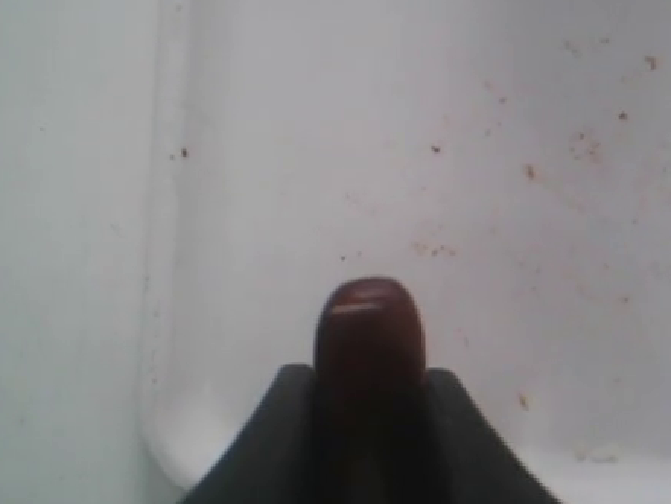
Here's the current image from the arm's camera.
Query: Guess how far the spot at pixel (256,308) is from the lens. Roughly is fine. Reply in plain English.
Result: Around 21 cm.
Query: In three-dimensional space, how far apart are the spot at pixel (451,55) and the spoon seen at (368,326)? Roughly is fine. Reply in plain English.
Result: Estimated: 12 cm.
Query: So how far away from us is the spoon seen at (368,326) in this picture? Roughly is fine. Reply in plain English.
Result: 11 cm, roughly.
